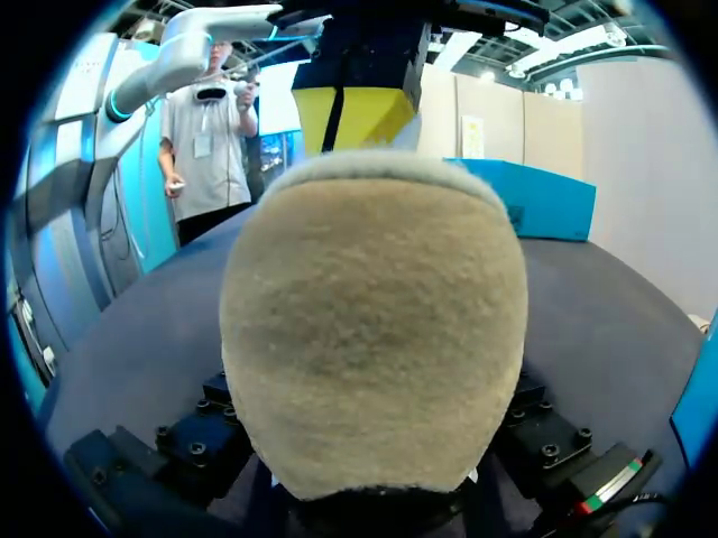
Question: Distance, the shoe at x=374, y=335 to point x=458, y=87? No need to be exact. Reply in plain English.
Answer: About 250 centimeters, straight-line.

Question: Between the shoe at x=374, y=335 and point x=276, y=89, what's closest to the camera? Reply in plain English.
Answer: That would be the shoe at x=374, y=335.

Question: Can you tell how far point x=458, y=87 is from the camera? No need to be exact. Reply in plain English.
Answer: 160 centimeters from the camera.

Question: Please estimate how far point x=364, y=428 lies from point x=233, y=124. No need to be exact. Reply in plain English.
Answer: roughly 118 centimeters

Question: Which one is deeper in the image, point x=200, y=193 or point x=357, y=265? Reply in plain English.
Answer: Point x=200, y=193 is further away.

